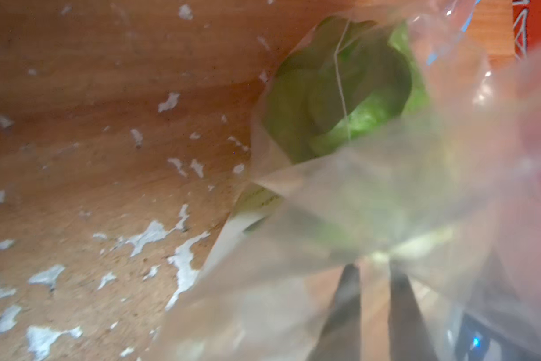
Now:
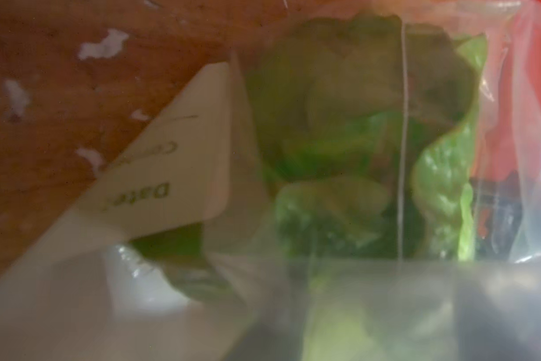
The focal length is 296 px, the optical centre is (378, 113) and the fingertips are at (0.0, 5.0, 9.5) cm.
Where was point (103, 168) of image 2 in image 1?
[182, 167]
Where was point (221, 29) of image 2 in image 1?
[229, 76]
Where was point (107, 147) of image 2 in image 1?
[182, 155]
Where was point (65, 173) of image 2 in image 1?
[165, 172]
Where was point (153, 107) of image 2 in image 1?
[200, 130]
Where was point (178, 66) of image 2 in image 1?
[208, 103]
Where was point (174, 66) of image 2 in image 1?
[206, 104]
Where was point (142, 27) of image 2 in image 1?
[185, 88]
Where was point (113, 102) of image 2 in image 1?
[179, 131]
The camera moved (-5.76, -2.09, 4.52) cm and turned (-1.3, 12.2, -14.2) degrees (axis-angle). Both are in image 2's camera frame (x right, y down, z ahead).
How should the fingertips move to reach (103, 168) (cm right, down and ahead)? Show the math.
Match in image 1: (182, 167)
Lens distortion: small
Without the rotation = (182, 167) rotated by (1.3, -12.2, 14.2) degrees = (67, 102)
Shift in y = 102 - 168 = -66 px
Pixels from centre = 102 - 113 = -11 px
Depth = (focal length × move down - pixels from centre × move ahead) / shift = (296 × (-2.09) - (-11) × 4.52) / (-66) = (-618.64 - (-49.72)) / (-66) = -568.92 / (-66) = 8.6 cm
Right of the camera = (x - centre x) × depth / focal length = (103 - 378) × 8.6 / 296 = -8.0 cm
Down from the camera = (y - centre y) × depth / focal length = (168 - 113) × 8.6 / 296 = 1.6 cm
Offset = (right, down, depth) - fingertips = (-8.0, 1.6, 8.6) - (0.0, 5.0, 9.5) = (-8.0, -3.4, -0.9) cm
Is that point where the fingertips would close? no
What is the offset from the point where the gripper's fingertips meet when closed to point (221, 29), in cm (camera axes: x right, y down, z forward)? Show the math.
Match in image 1: (229, 76)
Lens distortion: small
Without the rotation = (229, 76) rotated by (1.3, -12.2, 14.2) degrees = (156, 14)
Shift in x = 156 - 221 = -65 px
Pixels from centre = 156 - 378 = -222 px
Depth = (focal length × move right - pixels from centre × move ahead) / shift = (296 × (-5.76) - (-222) × 4.52) / (-65) = (-1704.96 - (-1003.44)) / (-65) = -701.52 / (-65) = 10.8 cm
Right of the camera ≈ -5.7 cm
Down from the camera ≈ -2.9 cm
Offset = (right, down, depth) - fingertips = (-5.7, -2.9, 10.8) - (0.0, 5.0, 9.5) = (-5.7, -7.9, 1.3) cm
Is that point where the fingertips would close? no
